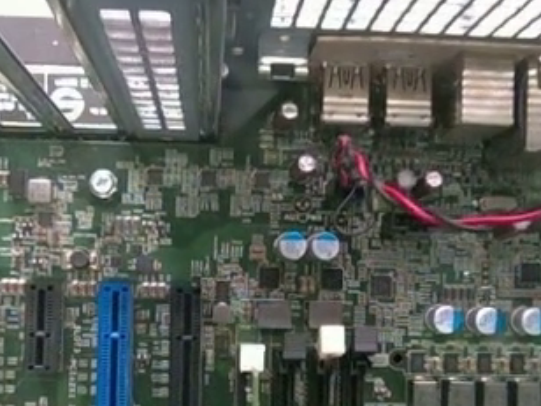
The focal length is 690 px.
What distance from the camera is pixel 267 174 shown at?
20.9 centimetres

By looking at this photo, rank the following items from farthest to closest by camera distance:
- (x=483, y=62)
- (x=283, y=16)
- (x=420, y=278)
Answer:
(x=420, y=278), (x=483, y=62), (x=283, y=16)

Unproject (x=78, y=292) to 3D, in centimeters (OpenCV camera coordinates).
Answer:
(-5.7, 2.6, 20.0)

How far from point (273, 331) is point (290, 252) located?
2.4cm

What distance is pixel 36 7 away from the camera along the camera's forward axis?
0.383ft

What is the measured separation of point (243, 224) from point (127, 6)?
10.4cm

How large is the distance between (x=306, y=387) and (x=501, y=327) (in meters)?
0.062

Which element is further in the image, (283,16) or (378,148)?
(378,148)

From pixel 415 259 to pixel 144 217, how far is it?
0.270 feet

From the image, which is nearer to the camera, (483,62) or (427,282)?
(483,62)

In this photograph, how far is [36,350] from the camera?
0.188m

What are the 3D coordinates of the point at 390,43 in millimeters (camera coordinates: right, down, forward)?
(30, -40, 182)

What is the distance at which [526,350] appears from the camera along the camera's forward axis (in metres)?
0.210

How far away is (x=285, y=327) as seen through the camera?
197mm

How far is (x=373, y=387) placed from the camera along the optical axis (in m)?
0.204

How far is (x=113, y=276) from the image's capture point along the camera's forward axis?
20.2cm

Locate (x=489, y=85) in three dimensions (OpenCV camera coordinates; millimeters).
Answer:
(58, -31, 190)

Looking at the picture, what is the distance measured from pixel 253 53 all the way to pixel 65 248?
7.8cm

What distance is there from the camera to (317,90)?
207 mm

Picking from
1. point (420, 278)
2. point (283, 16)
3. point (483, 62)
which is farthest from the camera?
point (420, 278)

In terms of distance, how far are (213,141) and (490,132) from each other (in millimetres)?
79

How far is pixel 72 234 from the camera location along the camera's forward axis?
202 mm
